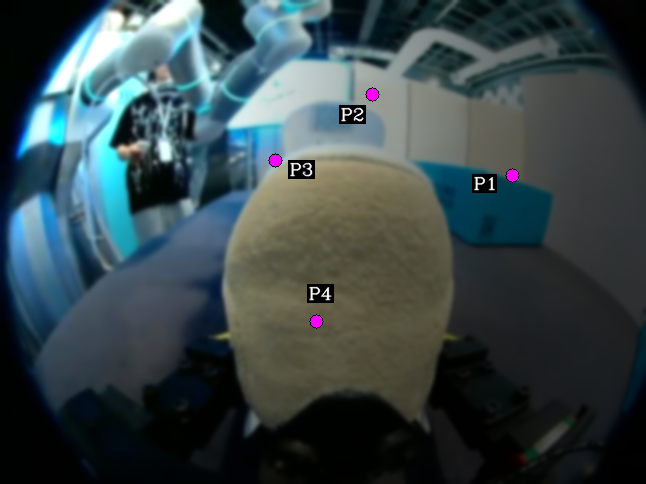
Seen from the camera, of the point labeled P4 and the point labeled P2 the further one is the point labeled P2.
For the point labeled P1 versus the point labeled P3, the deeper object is the point labeled P3.
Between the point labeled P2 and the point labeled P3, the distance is 115.2 cm.
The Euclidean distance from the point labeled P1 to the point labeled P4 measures 214.0 cm.
